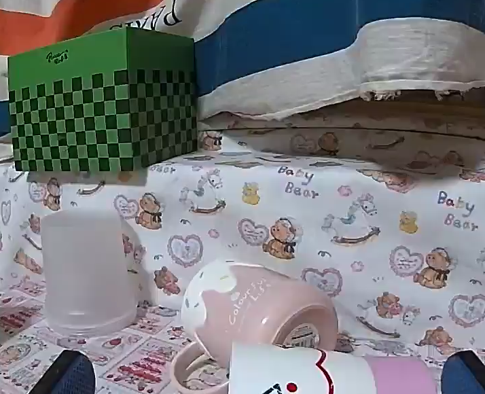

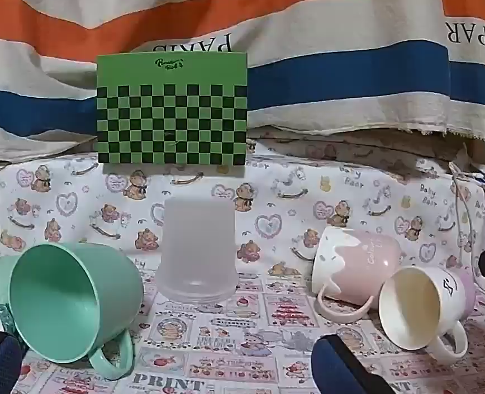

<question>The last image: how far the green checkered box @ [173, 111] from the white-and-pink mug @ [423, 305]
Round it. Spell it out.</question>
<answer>Thirty-five centimetres</answer>
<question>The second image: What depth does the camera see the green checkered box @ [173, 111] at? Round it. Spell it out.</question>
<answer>Thirty-eight centimetres</answer>
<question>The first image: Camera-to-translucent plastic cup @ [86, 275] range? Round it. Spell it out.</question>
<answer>Thirty-six centimetres</answer>
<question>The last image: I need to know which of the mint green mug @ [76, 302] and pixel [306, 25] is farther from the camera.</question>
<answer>Pixel [306, 25]</answer>
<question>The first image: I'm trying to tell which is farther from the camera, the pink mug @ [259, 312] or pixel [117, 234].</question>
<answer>Pixel [117, 234]</answer>
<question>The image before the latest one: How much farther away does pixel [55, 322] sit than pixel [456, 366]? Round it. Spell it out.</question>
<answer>Twenty-seven centimetres</answer>
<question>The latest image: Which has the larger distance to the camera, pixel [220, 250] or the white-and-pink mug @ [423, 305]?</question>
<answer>Pixel [220, 250]</answer>
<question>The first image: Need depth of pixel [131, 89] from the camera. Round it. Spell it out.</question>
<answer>Thirty-six centimetres</answer>
